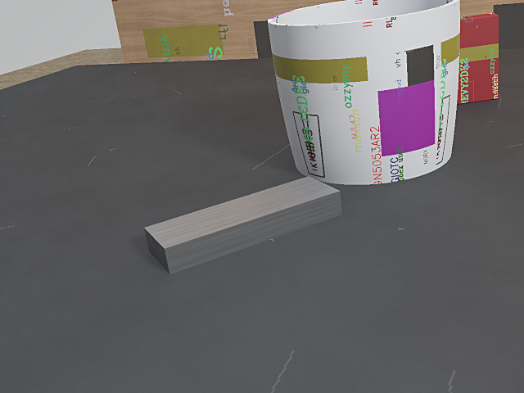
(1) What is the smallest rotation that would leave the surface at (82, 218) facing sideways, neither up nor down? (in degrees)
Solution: 90
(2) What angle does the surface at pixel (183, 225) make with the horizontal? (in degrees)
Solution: 0
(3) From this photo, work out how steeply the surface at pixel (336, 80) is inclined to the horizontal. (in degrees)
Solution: 87
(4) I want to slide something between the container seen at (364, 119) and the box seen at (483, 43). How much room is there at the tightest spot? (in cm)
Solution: 5.9
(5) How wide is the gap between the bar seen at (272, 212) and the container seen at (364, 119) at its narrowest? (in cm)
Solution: 1.9
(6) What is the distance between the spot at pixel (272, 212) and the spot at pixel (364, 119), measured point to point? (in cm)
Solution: 7.1
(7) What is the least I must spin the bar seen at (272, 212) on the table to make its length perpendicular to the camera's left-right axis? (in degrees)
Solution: 65
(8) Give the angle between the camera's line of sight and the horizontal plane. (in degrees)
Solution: 22
